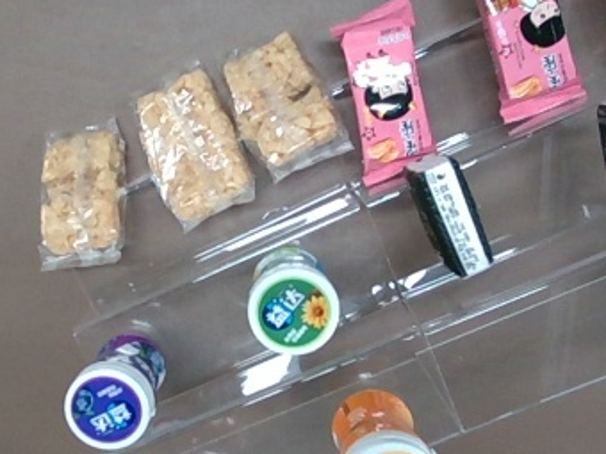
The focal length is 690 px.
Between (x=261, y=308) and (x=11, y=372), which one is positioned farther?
(x=11, y=372)

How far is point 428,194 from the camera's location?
434 mm

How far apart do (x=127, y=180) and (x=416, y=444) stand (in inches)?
12.62

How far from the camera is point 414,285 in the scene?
58.1cm

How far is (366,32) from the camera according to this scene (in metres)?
0.494

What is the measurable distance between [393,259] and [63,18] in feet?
1.090

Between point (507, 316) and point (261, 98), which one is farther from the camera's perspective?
point (507, 316)

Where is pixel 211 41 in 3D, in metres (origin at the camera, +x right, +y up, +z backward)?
(-0.074, 0.148, -0.554)

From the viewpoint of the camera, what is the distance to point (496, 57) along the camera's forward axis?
507mm

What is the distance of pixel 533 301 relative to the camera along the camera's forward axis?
0.585 m

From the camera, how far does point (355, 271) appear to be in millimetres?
579

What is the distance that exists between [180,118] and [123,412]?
230 millimetres

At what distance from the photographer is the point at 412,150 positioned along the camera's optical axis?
0.508m

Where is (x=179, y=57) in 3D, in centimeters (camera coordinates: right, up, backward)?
(-10.0, 13.6, -55.5)

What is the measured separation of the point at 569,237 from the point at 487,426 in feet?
0.573

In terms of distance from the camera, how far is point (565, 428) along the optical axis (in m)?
0.607

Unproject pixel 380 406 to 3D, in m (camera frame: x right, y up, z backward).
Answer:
(0.047, -0.110, -0.419)

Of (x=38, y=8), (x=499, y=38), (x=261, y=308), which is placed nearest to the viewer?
(x=261, y=308)

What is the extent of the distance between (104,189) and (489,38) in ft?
0.995

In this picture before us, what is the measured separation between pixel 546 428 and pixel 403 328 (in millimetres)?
155

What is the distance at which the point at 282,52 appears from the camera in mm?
530

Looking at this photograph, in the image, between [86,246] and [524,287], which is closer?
[86,246]

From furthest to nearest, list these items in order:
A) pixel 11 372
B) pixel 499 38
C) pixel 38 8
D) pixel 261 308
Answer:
pixel 11 372
pixel 38 8
pixel 499 38
pixel 261 308
